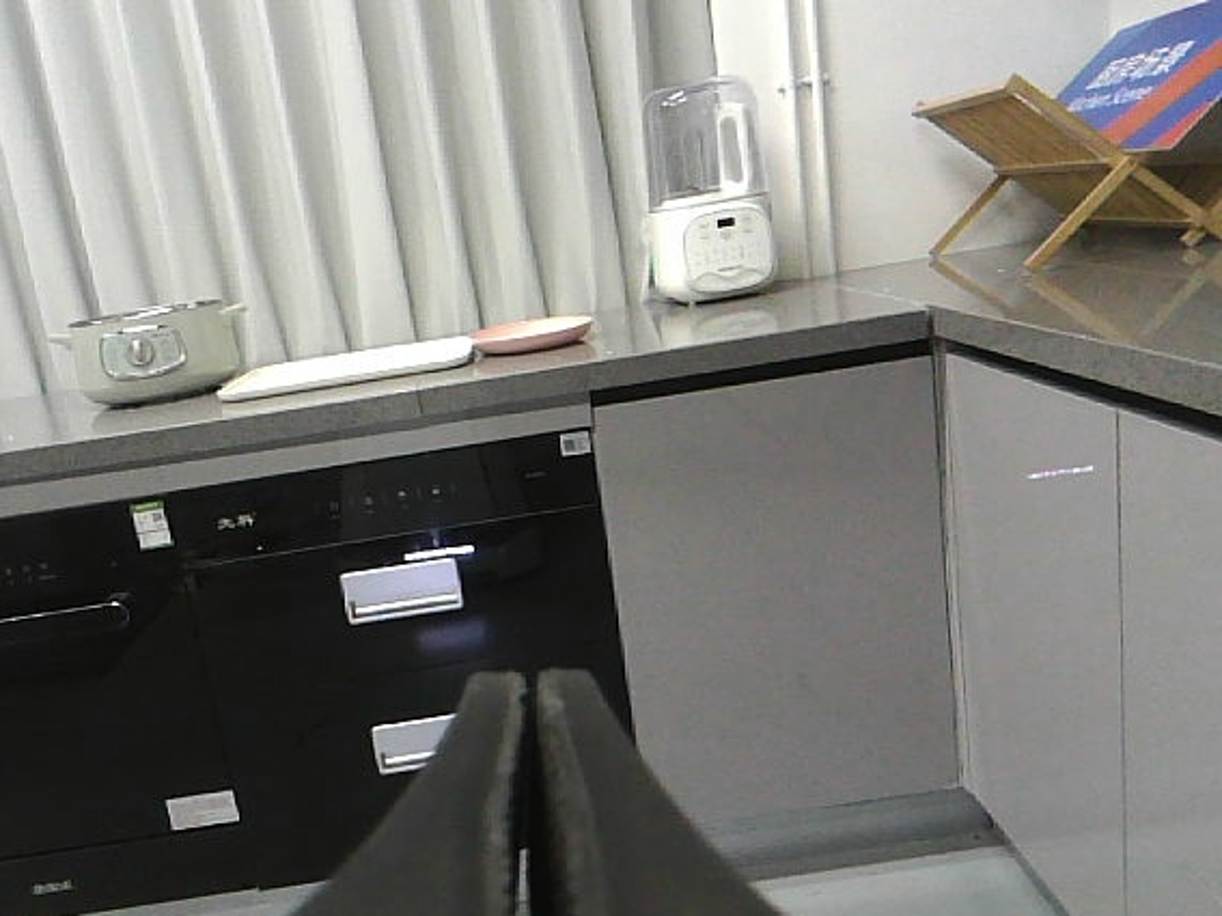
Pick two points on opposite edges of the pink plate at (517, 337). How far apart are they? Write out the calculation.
Physical size ≈ 17.6 cm
Edge pixels: (476, 344), (591, 325)
Size in pixels = √((591 - 476)² + (344 - 325)²) = 117 px
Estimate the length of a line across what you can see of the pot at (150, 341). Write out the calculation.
Physical size ≈ 13.2 cm
Edge pixels: (145, 310), (159, 397)
Size in pixels = √((159 - 145)² + (397 - 310)²) = 88 px
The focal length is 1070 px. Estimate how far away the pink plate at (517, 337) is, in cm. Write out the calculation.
Depth = focal length · physical size / size in pixels = 1070 · 17.6 / 117 = 161.0 cm
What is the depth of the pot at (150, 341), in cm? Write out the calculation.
Depth = focal length · physical size / size in pixels = 1070 · 13.2 / 88 = 160.5 cm
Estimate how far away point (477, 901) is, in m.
0.07
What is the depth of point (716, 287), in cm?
182.2
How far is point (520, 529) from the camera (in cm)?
148.9
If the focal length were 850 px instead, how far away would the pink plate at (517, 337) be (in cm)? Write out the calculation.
Depth = focal length · physical size / size in pixels = 850 · 17.6 / 117 = 127.9 cm
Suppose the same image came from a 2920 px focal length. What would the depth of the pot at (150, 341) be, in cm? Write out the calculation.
Depth = focal length · physical size / size in pixels = 2920 · 13.2 / 88 = 438.0 cm
